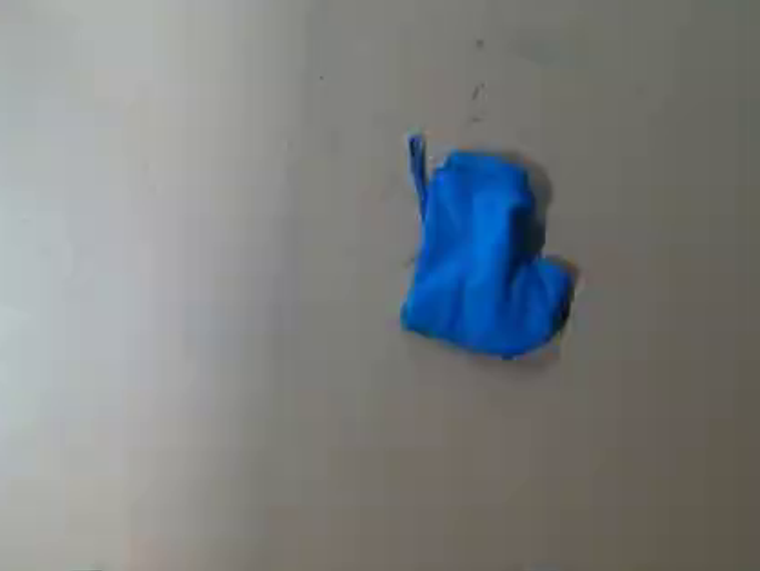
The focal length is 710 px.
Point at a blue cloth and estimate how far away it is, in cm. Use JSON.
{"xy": [488, 295], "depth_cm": 54.7}
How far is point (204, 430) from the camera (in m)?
0.605
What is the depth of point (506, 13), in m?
0.530
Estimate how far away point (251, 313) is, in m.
0.583
